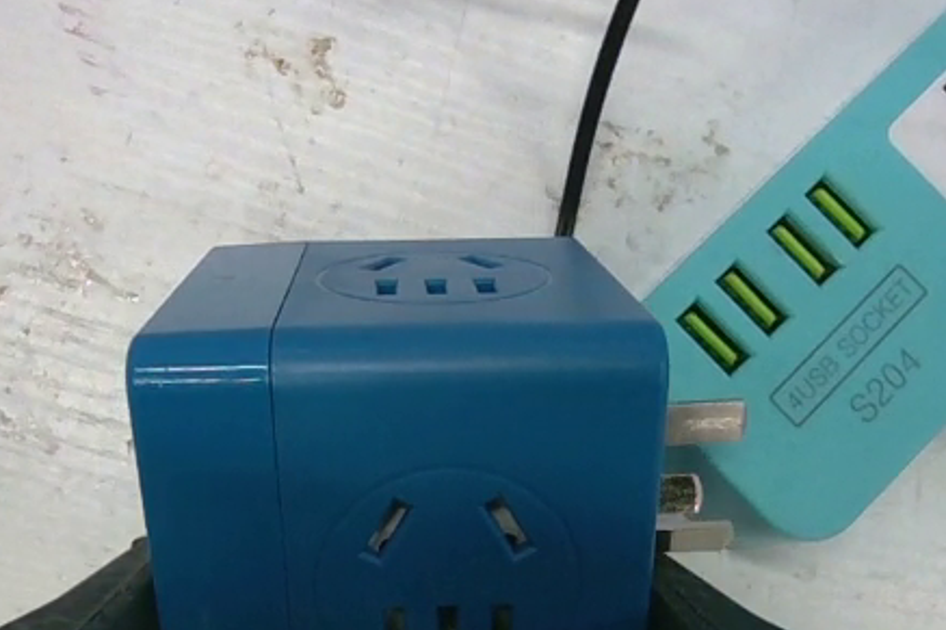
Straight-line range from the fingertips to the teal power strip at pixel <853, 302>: 8.4 cm.
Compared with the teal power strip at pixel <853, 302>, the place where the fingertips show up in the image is lower.
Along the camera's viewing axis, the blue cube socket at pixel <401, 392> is 10.0 cm out.
